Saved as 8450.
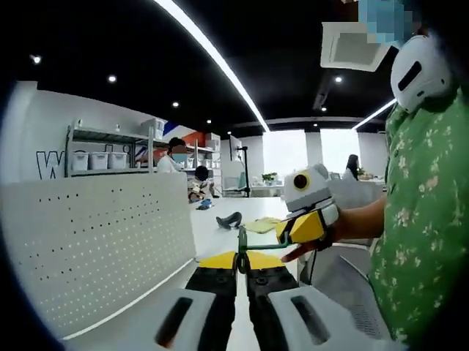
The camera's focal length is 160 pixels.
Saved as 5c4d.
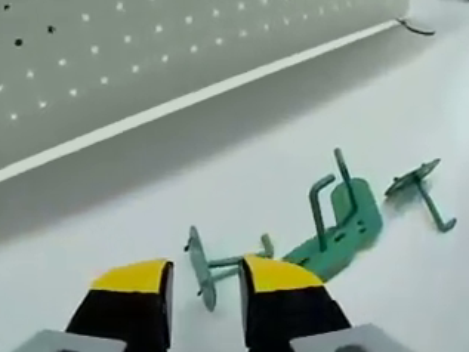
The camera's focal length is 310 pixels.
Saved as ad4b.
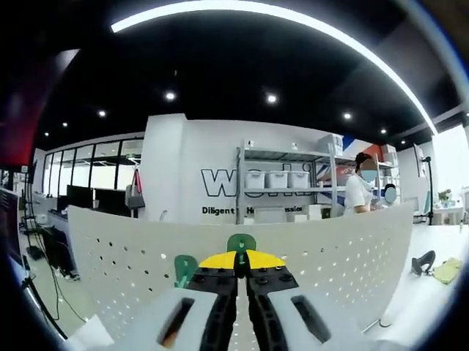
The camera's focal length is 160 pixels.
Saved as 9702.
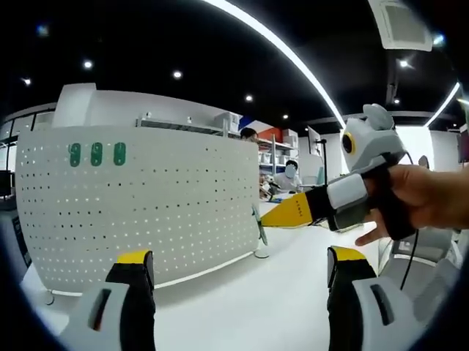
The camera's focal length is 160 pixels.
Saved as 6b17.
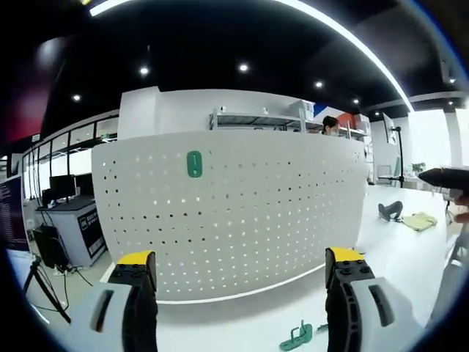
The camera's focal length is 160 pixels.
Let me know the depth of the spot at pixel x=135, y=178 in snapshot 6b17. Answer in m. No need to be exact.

0.2

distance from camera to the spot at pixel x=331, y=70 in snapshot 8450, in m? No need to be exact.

2.1

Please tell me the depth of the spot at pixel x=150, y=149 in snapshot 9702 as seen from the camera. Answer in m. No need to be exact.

0.3

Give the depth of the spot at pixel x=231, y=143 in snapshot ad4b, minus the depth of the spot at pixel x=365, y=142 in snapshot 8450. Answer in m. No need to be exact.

-1.8

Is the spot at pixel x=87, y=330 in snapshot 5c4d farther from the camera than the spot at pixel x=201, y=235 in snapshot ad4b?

No

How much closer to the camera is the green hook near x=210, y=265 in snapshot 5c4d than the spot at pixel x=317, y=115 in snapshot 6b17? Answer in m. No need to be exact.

3.1

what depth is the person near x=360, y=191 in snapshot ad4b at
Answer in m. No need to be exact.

1.1

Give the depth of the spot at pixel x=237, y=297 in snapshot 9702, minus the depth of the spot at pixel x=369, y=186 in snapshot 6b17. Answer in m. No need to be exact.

-1.1

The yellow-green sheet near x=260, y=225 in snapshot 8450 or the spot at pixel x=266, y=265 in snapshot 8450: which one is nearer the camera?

spot at pixel x=266, y=265 in snapshot 8450

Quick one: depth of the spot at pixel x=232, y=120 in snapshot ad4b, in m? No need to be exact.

2.8

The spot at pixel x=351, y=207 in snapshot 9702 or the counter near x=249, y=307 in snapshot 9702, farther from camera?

counter near x=249, y=307 in snapshot 9702

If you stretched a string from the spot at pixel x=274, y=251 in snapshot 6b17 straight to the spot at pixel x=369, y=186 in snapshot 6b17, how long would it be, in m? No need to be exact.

1.8

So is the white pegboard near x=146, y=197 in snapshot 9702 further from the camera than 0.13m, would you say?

Yes

